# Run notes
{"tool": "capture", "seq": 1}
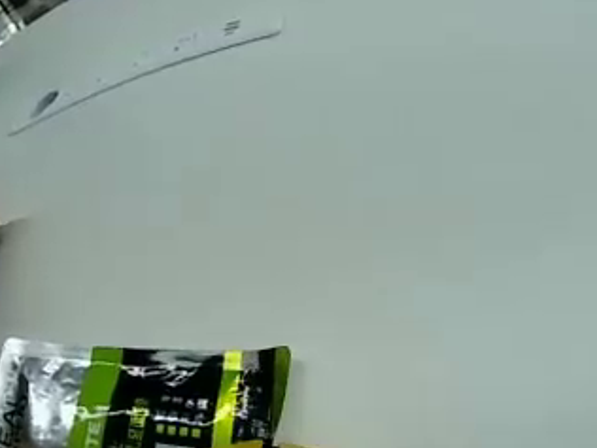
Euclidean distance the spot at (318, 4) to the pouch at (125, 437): 325 millimeters
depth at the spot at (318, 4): 297 millimeters
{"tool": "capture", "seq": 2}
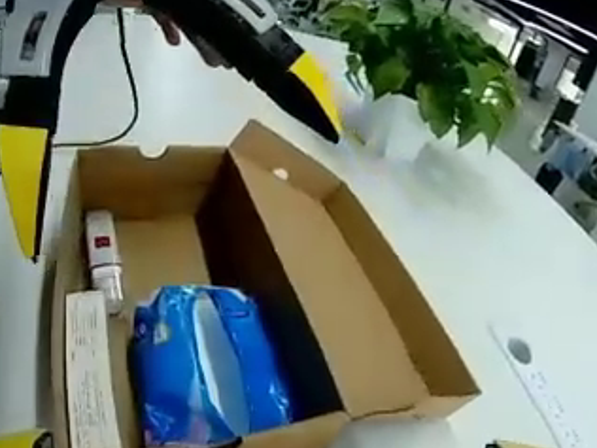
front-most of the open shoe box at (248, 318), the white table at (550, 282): The open shoe box
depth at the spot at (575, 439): 319 millimeters
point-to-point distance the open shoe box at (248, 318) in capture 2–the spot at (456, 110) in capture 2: 536 millimeters
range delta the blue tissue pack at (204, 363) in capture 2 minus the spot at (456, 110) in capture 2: -397 millimeters
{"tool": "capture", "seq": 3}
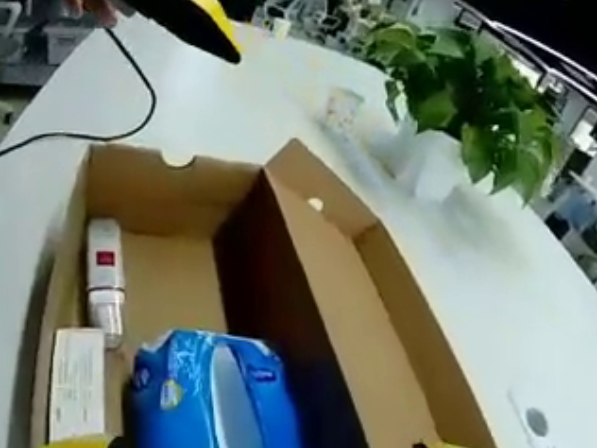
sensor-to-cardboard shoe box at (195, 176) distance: 331 millimeters
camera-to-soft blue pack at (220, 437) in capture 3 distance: 176 millimeters
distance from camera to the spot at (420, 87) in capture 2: 578 millimeters
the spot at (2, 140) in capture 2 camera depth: 111 millimeters
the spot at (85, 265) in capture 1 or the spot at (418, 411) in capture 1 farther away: The spot at (85, 265) in capture 1
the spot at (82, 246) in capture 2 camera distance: 331 millimeters
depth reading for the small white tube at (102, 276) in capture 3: 260 millimeters
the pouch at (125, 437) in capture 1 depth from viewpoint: 120 millimeters
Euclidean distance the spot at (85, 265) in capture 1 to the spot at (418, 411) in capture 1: 172 millimeters
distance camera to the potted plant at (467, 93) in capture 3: 550 millimeters
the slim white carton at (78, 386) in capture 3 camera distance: 161 millimeters
